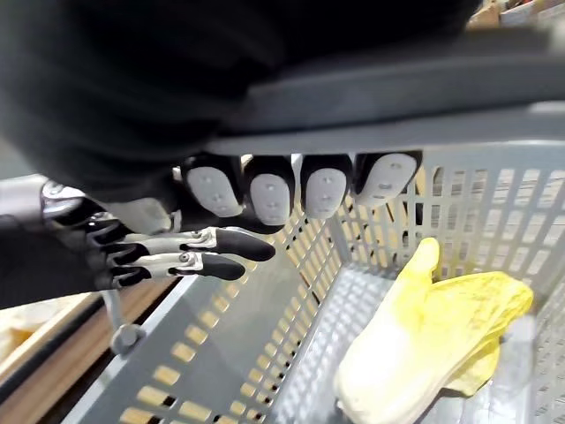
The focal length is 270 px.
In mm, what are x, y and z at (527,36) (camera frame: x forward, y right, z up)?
(45, 44, 32)

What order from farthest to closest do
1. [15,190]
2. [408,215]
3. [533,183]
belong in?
[408,215] > [533,183] > [15,190]

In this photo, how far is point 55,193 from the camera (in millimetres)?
150

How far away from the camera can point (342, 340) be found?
334 millimetres

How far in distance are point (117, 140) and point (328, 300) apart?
1.181ft

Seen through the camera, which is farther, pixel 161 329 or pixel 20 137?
pixel 161 329

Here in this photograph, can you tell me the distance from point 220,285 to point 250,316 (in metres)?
0.056

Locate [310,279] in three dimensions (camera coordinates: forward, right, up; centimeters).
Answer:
(34.5, 4.5, -7.4)

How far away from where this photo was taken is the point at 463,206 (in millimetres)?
246

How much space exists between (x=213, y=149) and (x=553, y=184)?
26.1cm

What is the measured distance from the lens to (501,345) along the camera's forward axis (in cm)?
27.5

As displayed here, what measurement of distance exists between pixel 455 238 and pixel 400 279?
0.227ft

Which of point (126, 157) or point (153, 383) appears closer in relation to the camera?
point (126, 157)

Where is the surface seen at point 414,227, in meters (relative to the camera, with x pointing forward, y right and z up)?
(0.294, 0.154, -0.005)

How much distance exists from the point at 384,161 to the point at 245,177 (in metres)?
0.041

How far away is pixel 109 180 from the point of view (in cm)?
6.7

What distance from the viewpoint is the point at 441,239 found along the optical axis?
0.941ft

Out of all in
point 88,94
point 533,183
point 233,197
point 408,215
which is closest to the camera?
point 88,94

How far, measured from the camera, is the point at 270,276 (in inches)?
11.01

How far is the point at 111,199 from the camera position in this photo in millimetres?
77

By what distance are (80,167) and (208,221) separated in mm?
53

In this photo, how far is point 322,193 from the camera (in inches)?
3.55

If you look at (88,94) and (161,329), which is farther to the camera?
(161,329)
